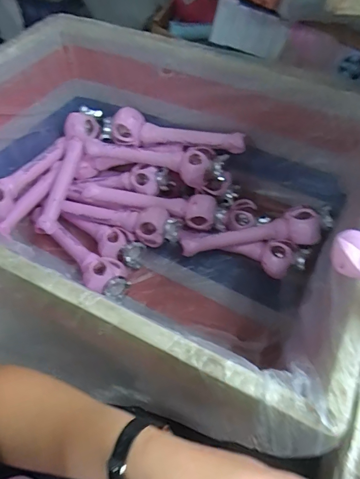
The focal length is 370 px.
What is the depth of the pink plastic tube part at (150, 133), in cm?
89.0
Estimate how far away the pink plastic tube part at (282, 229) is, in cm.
88.5
